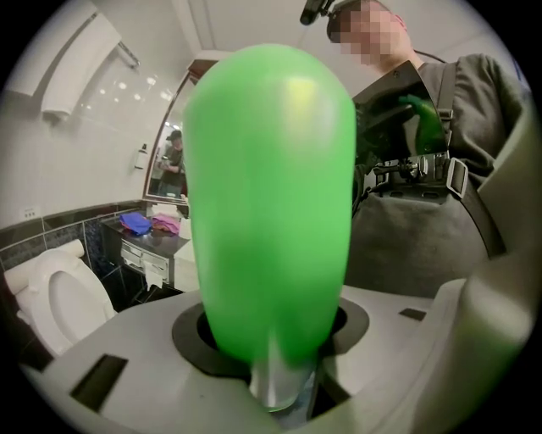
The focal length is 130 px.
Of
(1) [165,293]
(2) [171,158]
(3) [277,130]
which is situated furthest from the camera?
(2) [171,158]

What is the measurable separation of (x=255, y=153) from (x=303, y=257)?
4.1 cm

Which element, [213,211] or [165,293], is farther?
[165,293]

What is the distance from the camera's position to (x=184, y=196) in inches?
37.54

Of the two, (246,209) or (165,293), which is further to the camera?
(165,293)

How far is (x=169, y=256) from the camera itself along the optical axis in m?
0.487

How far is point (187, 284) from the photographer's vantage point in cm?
52.9

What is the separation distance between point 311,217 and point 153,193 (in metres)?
1.203

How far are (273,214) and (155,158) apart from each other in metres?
1.169

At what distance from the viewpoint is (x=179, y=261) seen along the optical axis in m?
0.499

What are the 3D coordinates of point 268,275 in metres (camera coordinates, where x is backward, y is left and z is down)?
(-0.044, 0.000, 0.024)

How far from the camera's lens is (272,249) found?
44 mm

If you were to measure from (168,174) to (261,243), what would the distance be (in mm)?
1241

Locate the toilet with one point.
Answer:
(51,297)

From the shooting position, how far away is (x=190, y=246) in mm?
613

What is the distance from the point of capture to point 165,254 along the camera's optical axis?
482mm

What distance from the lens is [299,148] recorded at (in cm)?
4.1

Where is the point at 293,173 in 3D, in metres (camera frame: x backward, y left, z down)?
(-0.042, -0.008, -0.013)
